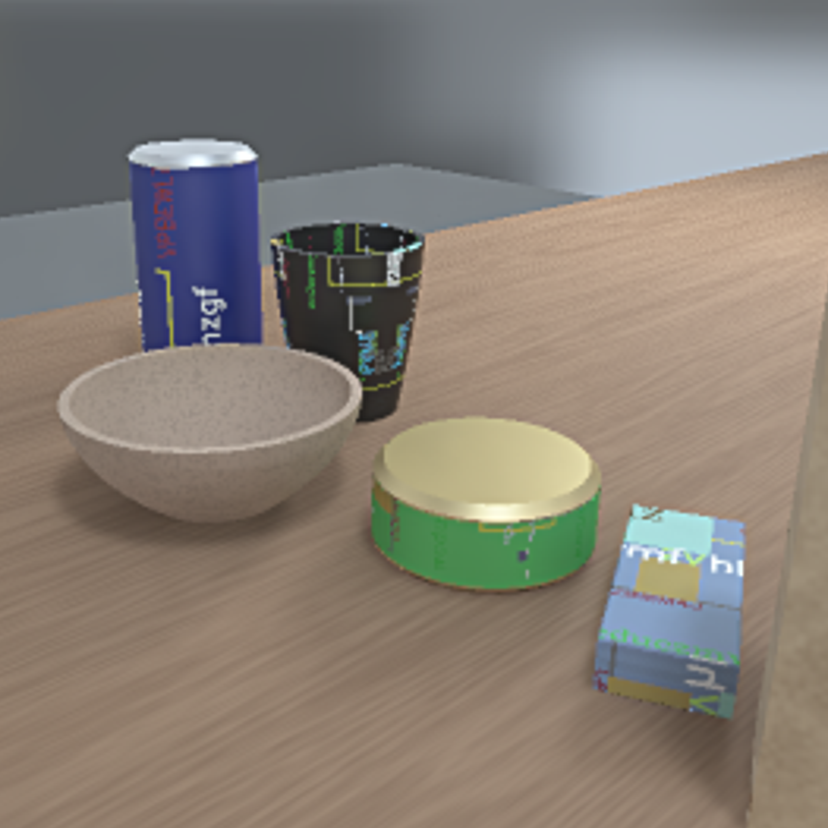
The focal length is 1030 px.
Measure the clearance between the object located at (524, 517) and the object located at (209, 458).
1.5 cm.
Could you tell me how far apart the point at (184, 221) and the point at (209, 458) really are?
18.7 cm.
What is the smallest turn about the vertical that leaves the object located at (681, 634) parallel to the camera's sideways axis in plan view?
72 deg.
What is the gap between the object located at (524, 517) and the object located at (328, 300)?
7.5 cm.
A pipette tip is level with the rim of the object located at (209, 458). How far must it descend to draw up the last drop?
4.3 cm.
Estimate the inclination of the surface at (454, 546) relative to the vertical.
0 deg.
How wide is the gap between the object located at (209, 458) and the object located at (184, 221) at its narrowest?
6.0 cm.
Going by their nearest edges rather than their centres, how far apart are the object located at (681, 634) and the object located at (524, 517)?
1.1 cm.
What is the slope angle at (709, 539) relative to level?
0 deg.
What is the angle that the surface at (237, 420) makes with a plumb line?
43 deg.
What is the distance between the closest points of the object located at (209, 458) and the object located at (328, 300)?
1.8 cm.
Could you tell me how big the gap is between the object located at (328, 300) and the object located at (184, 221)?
2.7 cm.
